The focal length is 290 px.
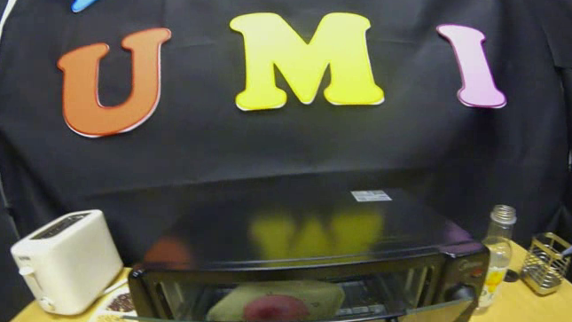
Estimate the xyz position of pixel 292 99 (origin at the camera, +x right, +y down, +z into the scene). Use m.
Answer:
(0.015, -0.158, 0.627)

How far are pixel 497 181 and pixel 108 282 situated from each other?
3.320ft

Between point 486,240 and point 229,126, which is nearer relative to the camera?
point 486,240

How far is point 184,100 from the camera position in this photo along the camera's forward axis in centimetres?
60.4

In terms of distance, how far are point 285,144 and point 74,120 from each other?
53.2 centimetres

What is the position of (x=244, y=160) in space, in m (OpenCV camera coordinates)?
(-0.092, -0.004, 0.624)

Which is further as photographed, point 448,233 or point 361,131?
point 361,131

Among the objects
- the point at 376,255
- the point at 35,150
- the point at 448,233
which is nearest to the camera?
the point at 376,255

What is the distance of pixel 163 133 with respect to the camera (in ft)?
1.98

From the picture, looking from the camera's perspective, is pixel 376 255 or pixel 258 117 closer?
pixel 376 255

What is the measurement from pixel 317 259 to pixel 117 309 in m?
0.38

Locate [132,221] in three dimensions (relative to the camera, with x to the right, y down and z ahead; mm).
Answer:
(-375, 153, 603)

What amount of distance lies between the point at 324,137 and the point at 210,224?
0.40 m

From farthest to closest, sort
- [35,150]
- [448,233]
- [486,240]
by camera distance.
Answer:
[35,150], [486,240], [448,233]

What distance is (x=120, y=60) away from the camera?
0.57 meters

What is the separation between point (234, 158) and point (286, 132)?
0.13m

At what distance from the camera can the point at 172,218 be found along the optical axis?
613 mm

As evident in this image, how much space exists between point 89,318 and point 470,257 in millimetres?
557

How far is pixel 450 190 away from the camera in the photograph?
64.9 centimetres

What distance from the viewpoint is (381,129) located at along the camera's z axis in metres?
0.63

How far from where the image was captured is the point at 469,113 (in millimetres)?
630

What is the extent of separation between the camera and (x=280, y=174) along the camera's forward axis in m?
0.63

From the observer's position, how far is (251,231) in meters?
0.27
